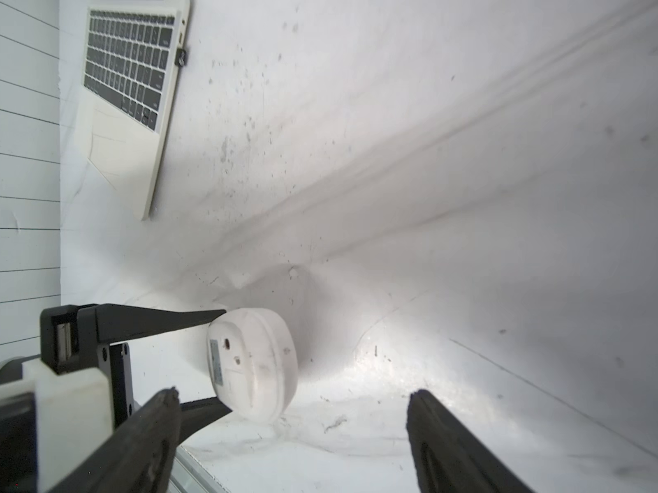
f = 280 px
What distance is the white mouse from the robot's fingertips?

Approx. 2.1 inches.

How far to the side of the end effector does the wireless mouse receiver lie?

Left: 4.4 inches.

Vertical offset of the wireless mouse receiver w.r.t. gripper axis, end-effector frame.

Up: 4.8 inches.

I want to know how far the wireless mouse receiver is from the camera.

Approx. 10.5 inches.

